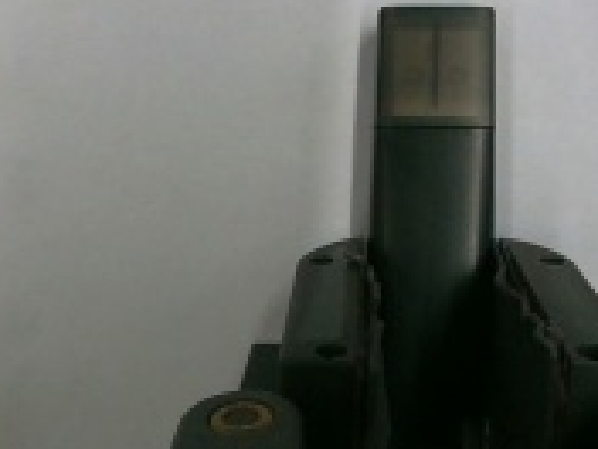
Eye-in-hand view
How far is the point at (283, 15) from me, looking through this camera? 0.110 m.
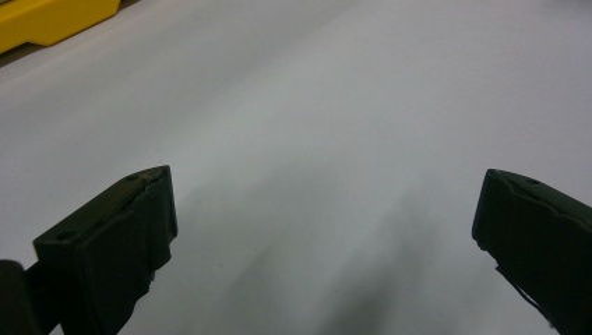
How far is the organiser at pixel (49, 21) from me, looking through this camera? 0.186 m.
